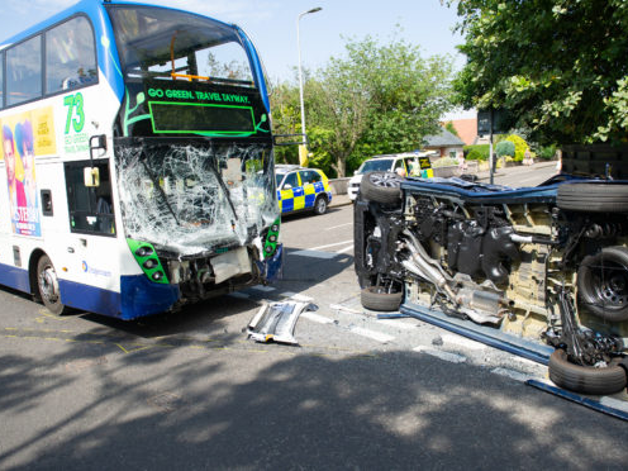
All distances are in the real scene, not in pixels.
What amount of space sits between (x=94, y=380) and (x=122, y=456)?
1633 mm

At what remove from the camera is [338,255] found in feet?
33.9

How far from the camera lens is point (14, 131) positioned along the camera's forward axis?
7.10 metres

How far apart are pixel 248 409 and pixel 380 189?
10.4 ft

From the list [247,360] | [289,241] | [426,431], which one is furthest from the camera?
[289,241]

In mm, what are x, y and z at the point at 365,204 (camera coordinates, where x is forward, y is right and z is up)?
(6545, 696, 419)

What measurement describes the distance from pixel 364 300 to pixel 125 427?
3.36 meters

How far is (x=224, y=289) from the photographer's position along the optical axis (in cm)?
649

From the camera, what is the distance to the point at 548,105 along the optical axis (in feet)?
23.7

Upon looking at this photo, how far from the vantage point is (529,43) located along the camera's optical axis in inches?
296

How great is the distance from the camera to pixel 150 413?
4211 mm

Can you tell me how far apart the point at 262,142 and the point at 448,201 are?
2.75m

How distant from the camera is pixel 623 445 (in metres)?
3.26

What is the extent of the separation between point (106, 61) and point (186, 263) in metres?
2.40

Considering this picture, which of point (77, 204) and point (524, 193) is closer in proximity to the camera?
point (524, 193)

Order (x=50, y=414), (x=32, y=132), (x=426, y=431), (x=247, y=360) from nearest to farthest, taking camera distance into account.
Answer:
(x=426, y=431) < (x=50, y=414) < (x=247, y=360) < (x=32, y=132)

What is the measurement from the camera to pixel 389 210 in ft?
20.4

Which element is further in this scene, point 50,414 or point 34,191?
point 34,191

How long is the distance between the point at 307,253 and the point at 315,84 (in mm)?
19009

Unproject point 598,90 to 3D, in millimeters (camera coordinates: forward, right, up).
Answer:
(7011, 4208, 2146)

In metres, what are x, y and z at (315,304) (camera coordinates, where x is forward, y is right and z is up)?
(6.99, 0.03, -0.99)

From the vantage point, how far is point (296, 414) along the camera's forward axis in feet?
13.0

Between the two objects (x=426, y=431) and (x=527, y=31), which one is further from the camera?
(x=527, y=31)
